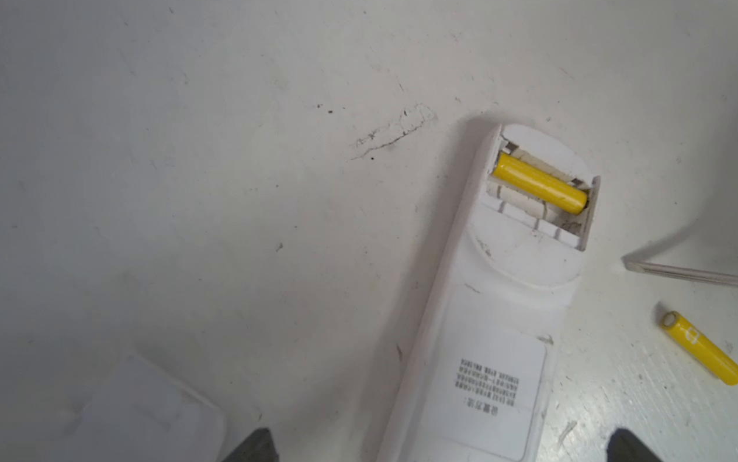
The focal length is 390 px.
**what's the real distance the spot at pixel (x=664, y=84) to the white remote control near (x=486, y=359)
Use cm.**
17.3 cm.

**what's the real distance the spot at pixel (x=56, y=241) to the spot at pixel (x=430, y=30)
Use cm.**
16.2 cm.

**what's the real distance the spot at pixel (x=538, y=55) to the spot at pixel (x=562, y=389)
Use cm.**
14.7 cm.

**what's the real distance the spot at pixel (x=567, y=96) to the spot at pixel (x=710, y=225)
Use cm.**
9.7 cm.

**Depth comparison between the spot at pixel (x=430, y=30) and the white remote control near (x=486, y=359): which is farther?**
The spot at pixel (x=430, y=30).

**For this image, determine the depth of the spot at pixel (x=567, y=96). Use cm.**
18.1 cm.

